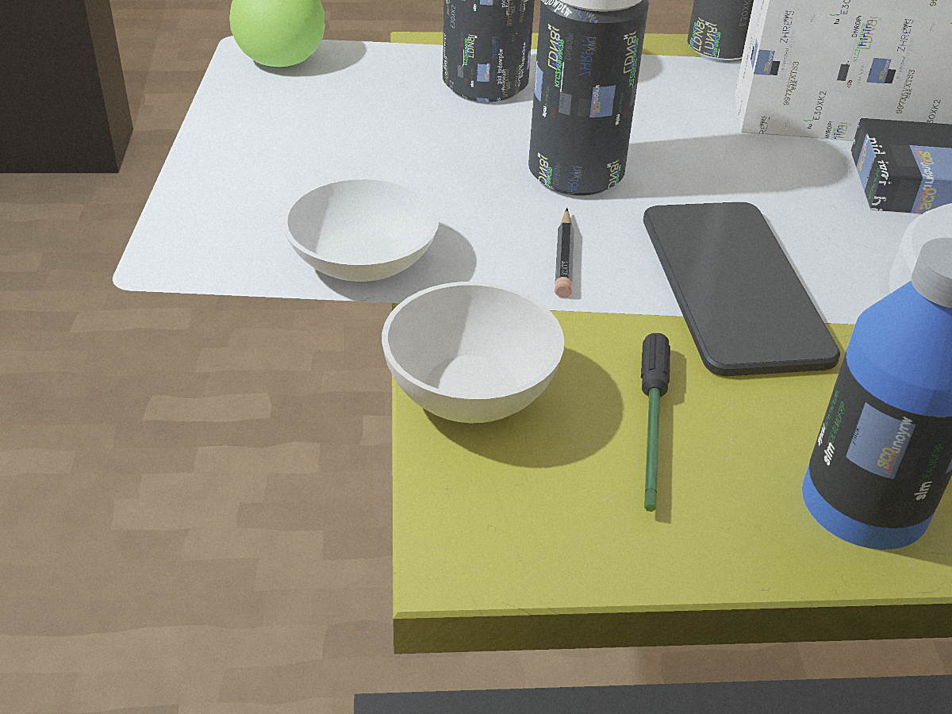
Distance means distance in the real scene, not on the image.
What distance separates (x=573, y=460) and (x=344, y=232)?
0.726ft

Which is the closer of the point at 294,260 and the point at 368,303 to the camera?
the point at 294,260

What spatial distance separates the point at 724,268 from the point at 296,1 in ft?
1.217

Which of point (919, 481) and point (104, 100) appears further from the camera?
point (104, 100)

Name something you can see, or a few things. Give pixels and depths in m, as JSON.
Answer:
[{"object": "screwdriver", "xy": [654, 390], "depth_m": 0.573}, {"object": "pencil", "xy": [564, 257], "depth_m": 0.659}]

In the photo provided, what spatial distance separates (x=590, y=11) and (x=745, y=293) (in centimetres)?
18.4

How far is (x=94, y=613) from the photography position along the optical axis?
152.2 centimetres

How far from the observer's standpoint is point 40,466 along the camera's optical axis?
172.1 cm

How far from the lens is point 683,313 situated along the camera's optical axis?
2.076 ft

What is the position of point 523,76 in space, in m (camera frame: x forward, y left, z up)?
(0.812, -0.034, 0.203)

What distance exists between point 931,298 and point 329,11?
9.039 feet

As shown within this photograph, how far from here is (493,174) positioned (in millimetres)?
743

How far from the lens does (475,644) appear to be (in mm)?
493

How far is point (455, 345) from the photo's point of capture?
0.598 meters

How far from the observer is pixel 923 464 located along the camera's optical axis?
0.476 meters

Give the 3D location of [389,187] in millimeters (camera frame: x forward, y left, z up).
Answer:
(679, 52, 102)

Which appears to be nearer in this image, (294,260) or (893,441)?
(893,441)

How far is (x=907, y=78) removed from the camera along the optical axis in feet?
2.490
